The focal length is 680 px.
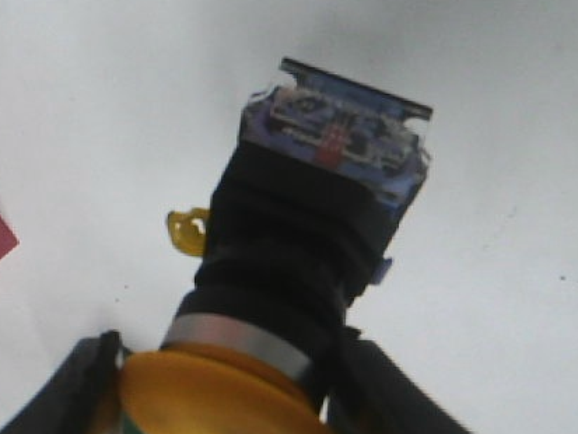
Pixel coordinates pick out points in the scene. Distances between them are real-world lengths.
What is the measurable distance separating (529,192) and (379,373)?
11.4 cm

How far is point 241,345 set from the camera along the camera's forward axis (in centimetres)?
10.2

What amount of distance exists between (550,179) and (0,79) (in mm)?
173

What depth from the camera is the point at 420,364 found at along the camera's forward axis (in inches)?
9.13

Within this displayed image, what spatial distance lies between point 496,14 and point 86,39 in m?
0.12

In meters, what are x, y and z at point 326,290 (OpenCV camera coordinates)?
(0.006, 0.012, 0.112)

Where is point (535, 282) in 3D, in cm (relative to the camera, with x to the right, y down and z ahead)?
(7.2, 1.9, 21.0)

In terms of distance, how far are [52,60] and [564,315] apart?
0.18 meters

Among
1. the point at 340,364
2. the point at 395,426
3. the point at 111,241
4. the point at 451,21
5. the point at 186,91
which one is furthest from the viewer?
the point at 111,241

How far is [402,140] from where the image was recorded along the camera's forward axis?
0.414ft

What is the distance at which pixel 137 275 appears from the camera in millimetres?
244

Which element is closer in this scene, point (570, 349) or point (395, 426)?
point (395, 426)

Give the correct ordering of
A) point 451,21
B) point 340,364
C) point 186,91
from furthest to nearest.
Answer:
1. point 186,91
2. point 451,21
3. point 340,364

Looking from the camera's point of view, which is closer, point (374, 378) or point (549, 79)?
point (374, 378)

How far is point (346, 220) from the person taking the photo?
0.383 feet

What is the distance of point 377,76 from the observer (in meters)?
0.20

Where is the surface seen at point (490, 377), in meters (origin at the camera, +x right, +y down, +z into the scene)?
(0.064, 0.051, 0.228)

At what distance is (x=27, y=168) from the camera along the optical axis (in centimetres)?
23.5

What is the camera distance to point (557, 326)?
0.705 ft

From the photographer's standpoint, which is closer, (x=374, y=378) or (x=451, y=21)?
(x=374, y=378)

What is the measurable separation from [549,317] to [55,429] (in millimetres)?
169

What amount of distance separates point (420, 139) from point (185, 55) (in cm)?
10.3

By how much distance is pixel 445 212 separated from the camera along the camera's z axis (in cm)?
20.8
